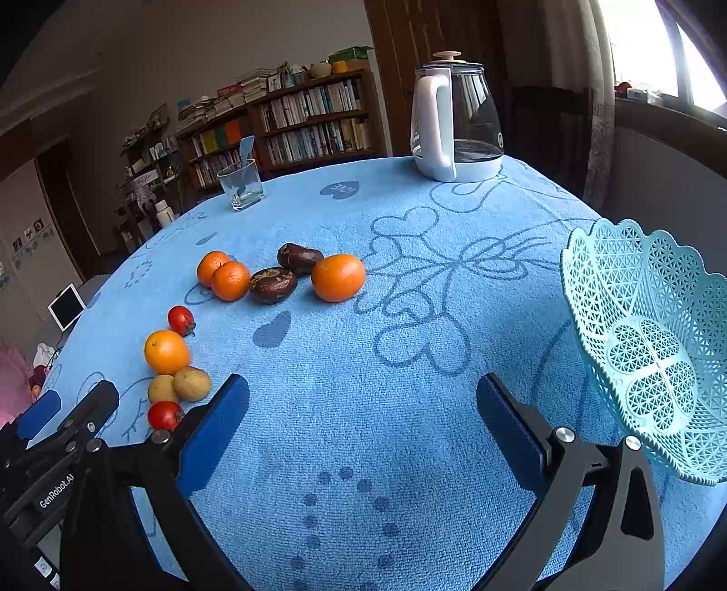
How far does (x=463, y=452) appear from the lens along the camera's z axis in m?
0.118

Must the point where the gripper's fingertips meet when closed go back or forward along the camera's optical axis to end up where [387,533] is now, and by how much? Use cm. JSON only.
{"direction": "back", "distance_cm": 3.7}

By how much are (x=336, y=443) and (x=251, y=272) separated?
202 mm

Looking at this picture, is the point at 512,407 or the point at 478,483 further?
the point at 478,483

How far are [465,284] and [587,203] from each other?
39.50 inches

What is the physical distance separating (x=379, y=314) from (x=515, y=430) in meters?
0.135

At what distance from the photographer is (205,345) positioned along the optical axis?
20.6 centimetres

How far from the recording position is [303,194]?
42.0 cm

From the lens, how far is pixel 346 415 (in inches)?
5.75

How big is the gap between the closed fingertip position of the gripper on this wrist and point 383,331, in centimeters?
6.1

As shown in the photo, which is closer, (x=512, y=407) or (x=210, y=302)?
(x=512, y=407)

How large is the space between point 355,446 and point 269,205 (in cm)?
38.5

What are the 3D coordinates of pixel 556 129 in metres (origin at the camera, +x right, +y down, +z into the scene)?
(0.774, -0.663, 0.743)

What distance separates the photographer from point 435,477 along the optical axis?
111 millimetres

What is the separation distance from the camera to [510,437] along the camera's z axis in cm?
7.4

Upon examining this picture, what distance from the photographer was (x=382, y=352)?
0.174m

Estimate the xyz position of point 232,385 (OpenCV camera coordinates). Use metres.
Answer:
(-0.051, 0.035, 0.098)

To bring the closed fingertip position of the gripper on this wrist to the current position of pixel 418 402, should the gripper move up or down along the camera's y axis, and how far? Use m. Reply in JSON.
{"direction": "down", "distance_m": 0.021}

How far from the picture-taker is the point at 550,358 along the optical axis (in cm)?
14.3

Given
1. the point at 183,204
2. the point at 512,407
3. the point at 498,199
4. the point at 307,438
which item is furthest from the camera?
the point at 183,204

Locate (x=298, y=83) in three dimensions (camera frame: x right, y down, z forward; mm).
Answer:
(-387, -1341, 1342)

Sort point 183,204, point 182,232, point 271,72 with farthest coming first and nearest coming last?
point 183,204, point 271,72, point 182,232

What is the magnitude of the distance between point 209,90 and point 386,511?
2.498m

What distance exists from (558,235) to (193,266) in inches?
16.82

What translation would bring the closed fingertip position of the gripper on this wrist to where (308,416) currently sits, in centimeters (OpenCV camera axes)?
(-3.1, 3.2, 2.0)

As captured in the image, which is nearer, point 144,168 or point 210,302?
point 210,302

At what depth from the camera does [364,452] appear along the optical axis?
0.128 m
